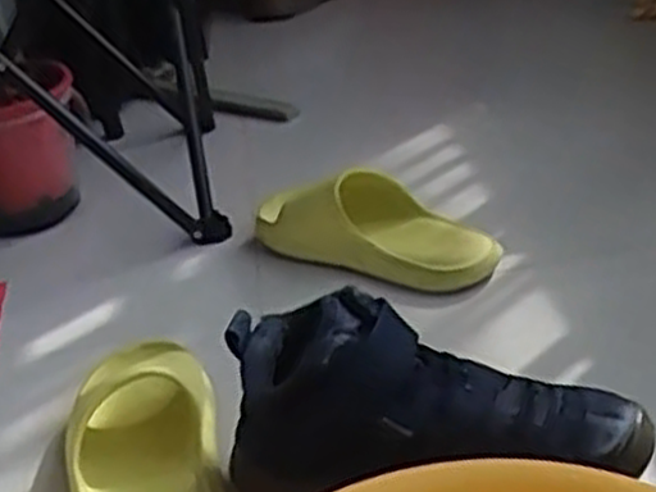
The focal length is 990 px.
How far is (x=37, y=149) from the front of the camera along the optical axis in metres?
1.217

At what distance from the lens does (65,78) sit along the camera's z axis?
3.842 ft

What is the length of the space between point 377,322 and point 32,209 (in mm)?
694

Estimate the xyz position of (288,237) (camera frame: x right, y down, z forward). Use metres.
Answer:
(-0.039, -0.008, 1.006)

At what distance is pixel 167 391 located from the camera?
737mm

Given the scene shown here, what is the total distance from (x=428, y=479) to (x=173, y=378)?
270mm

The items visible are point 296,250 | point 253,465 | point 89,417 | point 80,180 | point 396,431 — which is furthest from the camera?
point 80,180

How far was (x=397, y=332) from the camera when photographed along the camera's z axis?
64.5cm

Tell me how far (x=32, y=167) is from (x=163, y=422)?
0.584 meters

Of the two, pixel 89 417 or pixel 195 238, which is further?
pixel 195 238

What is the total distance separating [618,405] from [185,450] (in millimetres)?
300

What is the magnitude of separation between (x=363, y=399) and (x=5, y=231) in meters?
0.715

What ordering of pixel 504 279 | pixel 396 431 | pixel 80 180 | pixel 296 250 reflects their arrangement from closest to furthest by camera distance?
pixel 396 431
pixel 504 279
pixel 296 250
pixel 80 180

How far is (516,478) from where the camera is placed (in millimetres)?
513

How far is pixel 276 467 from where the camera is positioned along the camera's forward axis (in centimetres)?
66.9

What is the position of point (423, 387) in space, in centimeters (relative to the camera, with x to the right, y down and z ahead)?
(5.9, 8.8, 61.4)

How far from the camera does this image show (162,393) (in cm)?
74.2

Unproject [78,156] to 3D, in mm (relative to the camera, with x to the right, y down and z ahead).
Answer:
(-297, -107, 1202)

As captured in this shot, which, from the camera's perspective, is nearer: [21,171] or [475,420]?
[475,420]

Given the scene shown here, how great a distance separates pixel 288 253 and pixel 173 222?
0.166m

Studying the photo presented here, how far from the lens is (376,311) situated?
2.094 feet

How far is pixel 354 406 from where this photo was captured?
61.2cm
